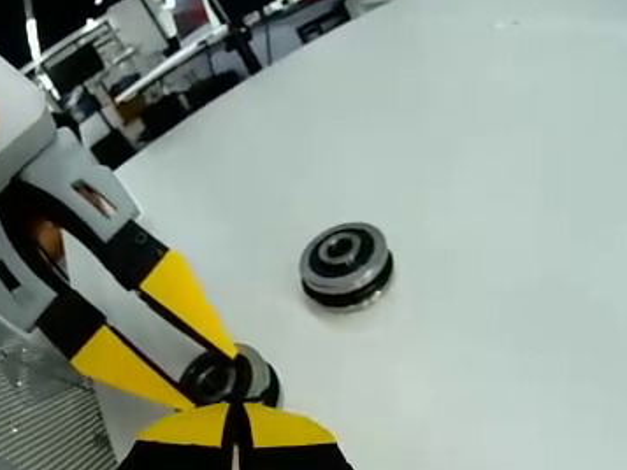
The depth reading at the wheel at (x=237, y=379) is 13.2 centimeters.
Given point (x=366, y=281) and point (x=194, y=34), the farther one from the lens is point (x=194, y=34).
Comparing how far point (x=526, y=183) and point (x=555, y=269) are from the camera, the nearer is point (x=555, y=269).
